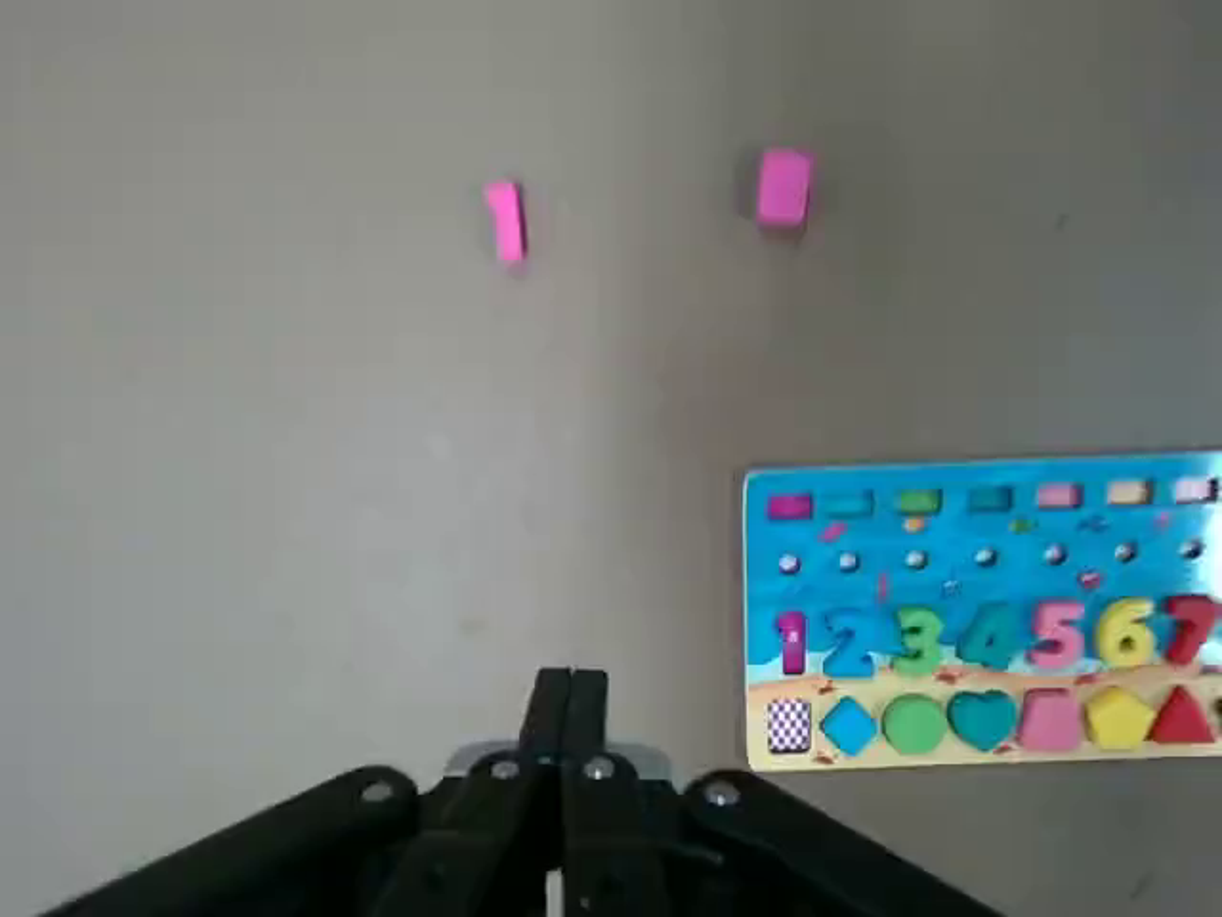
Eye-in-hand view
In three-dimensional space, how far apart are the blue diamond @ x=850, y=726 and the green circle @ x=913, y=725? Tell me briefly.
Straight line: 3.6 cm.
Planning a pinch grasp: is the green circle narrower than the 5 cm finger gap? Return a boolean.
true
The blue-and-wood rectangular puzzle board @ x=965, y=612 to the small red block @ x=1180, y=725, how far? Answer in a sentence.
It's about 14.4 cm.
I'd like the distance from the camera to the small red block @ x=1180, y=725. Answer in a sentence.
The camera is 42.2 cm from the small red block @ x=1180, y=725.
